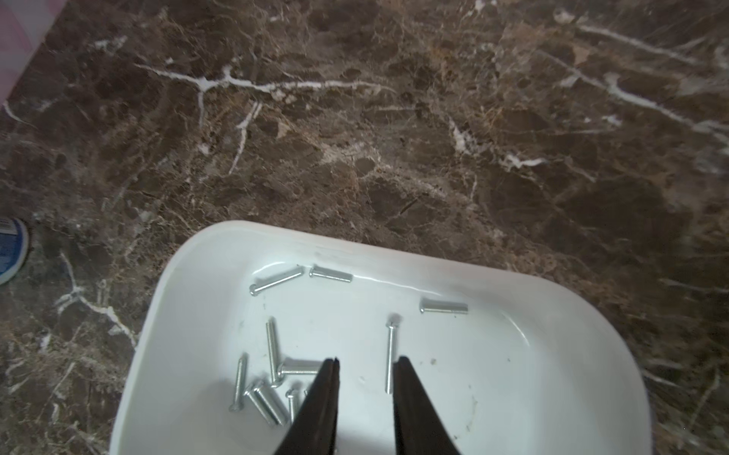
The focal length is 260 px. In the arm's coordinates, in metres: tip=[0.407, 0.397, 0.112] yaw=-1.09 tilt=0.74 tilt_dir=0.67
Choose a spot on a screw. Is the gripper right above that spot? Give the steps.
Screw: pixel (236, 406)
Going straight down, the gripper lands at: (385, 339)
Offset right in the picture ≈ -0.113 m
Offset up in the picture ≈ -0.048 m
Picture right, in the arm's axes = (cos(yaw), sin(yaw)) = (cos(-1.09), sin(-1.09)) = (0.462, -0.887)
Picture up, in the arm's axes = (-sin(yaw), cos(yaw)) = (0.887, 0.462)
Move = offset right · picture right + offset up · picture up = -0.113 · (0.462, -0.887) + (-0.048) · (0.887, 0.462) = (-0.095, 0.078) m
Target = tip + move = (0.407, 0.397) + (-0.095, 0.078) = (0.312, 0.475) m
Length of the move = √((-0.095)² + 0.078²) = 0.123 m
Lined up (within 0.02 m)? 0.123 ≥ 0.02, so no
